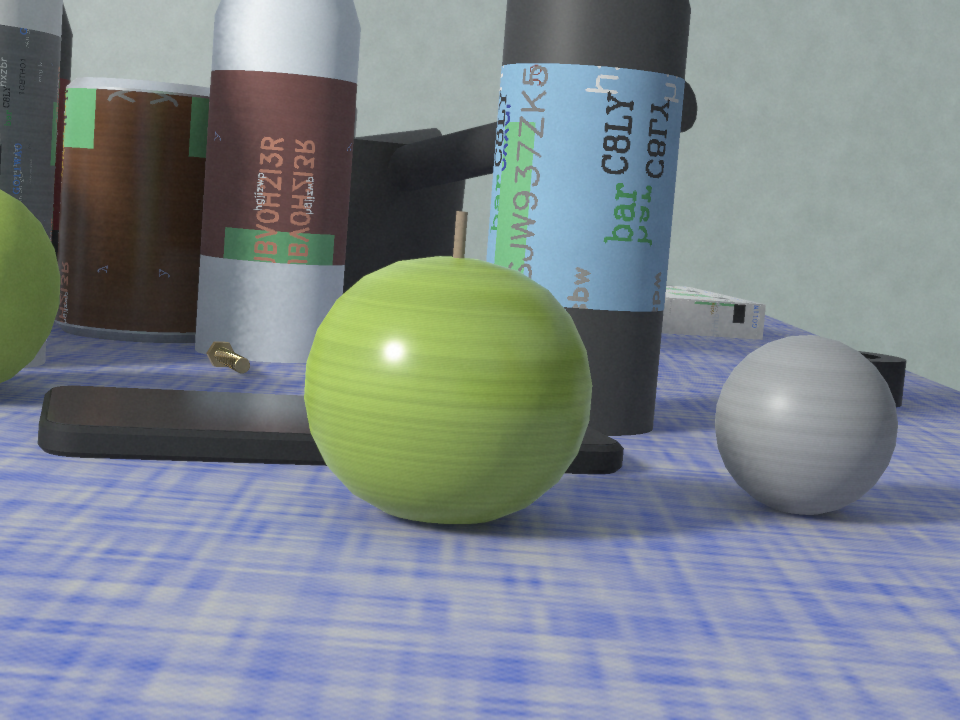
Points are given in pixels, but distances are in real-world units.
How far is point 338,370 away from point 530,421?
0.041m

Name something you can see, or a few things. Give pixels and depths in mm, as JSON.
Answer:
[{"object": "bolt", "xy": [227, 357], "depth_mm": 566}, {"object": "can", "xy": [131, 209], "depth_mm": 639}]

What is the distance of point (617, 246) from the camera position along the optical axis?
47.7 centimetres

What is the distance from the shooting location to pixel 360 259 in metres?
0.719

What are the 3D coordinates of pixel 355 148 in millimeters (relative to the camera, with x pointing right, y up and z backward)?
(-58, 98, -710)

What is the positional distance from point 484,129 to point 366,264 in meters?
0.092

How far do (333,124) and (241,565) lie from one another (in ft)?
1.167

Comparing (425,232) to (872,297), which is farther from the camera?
(872,297)

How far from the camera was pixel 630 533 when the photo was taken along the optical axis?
340 mm

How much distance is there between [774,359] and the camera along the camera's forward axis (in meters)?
0.366

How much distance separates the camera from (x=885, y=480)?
44.0 cm

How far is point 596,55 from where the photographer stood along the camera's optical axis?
0.470 meters

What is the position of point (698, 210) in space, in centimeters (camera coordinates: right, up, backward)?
(57.5, 39.4, -401.1)

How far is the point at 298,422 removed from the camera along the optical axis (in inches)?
16.08

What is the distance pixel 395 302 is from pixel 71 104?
38.2cm

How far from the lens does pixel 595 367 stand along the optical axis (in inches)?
18.91

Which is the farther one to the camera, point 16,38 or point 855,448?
point 16,38

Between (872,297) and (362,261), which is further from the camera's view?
(872,297)
